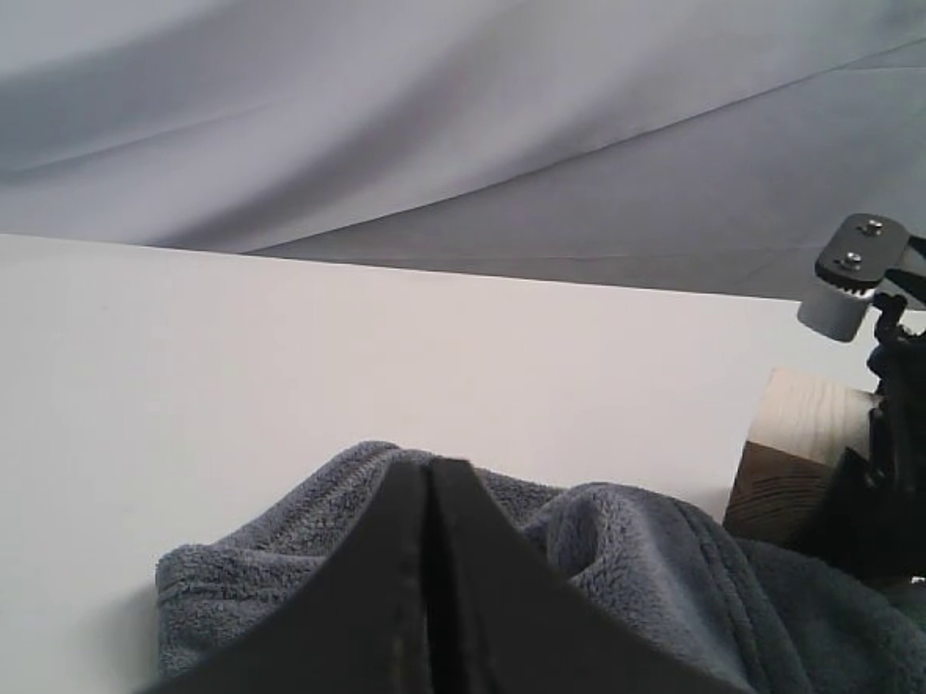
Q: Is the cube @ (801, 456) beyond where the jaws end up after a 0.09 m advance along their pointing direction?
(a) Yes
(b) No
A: a
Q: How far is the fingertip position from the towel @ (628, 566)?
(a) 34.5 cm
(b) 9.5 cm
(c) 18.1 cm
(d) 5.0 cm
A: c
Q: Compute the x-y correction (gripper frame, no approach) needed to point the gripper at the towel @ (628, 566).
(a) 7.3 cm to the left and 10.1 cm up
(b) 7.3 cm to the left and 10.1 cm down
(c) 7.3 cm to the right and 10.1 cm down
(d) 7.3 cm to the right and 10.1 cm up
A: c
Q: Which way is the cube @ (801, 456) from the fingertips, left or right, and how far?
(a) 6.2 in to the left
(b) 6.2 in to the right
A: b
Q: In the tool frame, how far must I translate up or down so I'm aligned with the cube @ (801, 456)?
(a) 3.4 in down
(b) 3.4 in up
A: a
